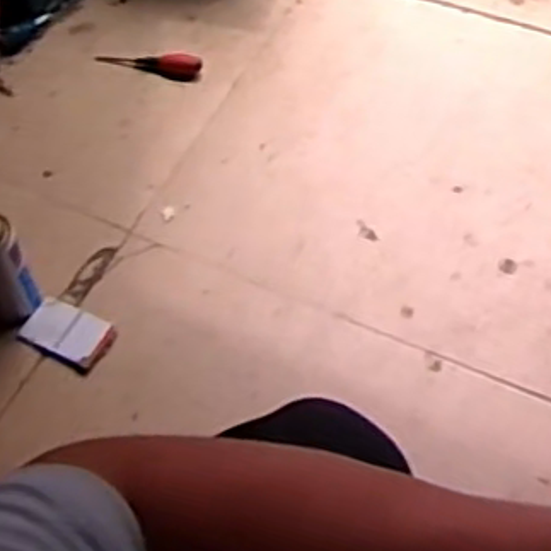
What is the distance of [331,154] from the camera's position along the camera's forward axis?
4.439ft

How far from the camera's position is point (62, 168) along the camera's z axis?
1.379 meters

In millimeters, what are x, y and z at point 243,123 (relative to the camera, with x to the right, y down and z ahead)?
(-48, -223, 1386)

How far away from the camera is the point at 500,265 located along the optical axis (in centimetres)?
122.3

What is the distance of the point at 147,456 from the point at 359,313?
0.766m

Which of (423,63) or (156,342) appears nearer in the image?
(156,342)

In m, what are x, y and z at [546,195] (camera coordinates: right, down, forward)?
(0.367, -0.109, 1.284)

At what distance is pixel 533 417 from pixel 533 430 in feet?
0.054

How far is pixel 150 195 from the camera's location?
1.331 metres

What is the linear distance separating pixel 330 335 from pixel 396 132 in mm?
352

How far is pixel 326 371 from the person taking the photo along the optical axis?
114.9cm

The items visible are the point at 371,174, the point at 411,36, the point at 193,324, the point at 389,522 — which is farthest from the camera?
the point at 411,36

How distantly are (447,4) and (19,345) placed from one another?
861 mm

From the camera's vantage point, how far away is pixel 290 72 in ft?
4.754

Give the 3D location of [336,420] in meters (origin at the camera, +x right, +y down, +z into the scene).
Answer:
(0.035, 0.083, 0.556)

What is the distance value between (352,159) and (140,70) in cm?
37.1

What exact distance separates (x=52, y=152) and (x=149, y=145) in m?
0.146

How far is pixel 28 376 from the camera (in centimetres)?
116.6

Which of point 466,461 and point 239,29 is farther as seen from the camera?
point 239,29

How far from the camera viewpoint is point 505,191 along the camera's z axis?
1.291m

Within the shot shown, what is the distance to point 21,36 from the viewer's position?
4.882 ft

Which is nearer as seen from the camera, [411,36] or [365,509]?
[365,509]

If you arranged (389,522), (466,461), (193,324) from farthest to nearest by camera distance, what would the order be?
(193,324) > (466,461) > (389,522)
